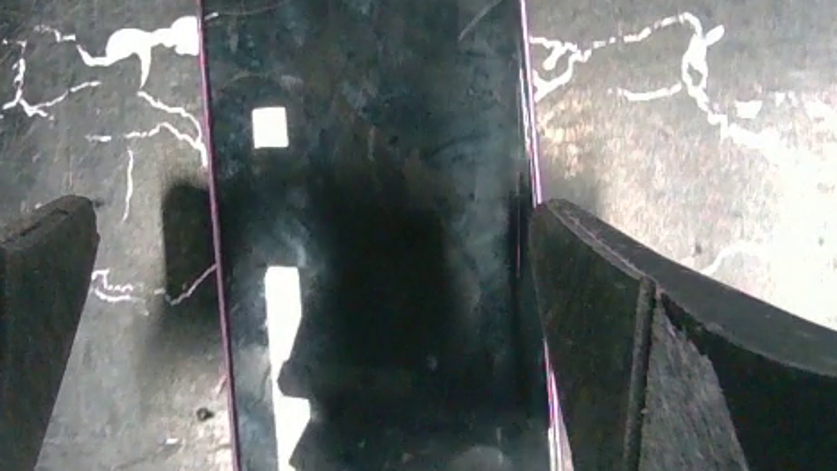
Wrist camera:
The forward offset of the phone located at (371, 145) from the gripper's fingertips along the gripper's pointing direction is 1.0 inches.
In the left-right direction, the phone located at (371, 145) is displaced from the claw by 0.5 inches right.
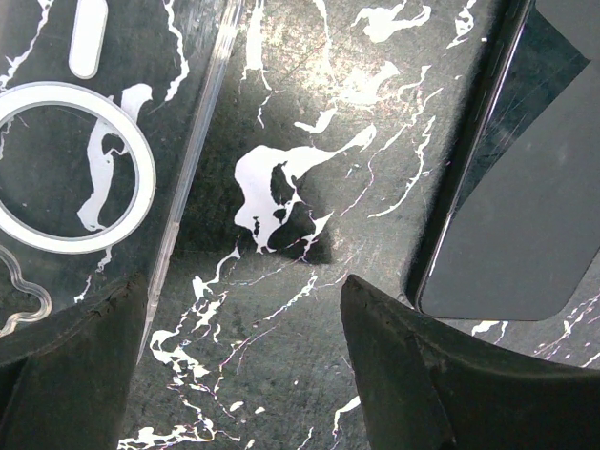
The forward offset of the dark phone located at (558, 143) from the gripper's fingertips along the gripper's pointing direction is 1.2 inches.
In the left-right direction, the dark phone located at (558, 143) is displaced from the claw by 4.2 inches right.
